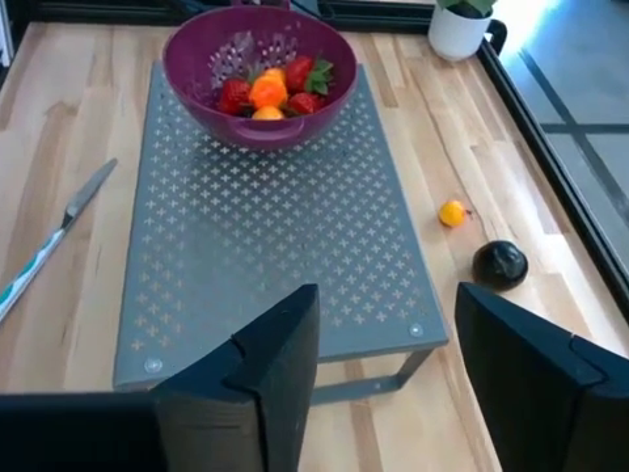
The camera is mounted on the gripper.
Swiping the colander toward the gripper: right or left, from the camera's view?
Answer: right
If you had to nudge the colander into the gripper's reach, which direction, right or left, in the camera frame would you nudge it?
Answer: right
